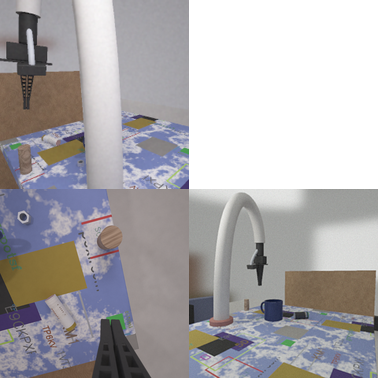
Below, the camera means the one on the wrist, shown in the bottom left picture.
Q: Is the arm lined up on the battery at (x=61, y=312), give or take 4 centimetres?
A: nope
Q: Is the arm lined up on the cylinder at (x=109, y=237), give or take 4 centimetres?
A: nope
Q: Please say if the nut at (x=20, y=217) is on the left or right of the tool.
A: left
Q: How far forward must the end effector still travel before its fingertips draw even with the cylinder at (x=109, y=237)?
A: 6.9 centimetres
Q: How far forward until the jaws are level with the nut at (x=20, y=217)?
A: 11.1 centimetres
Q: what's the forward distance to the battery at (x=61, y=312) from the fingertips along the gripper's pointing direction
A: 11.0 centimetres
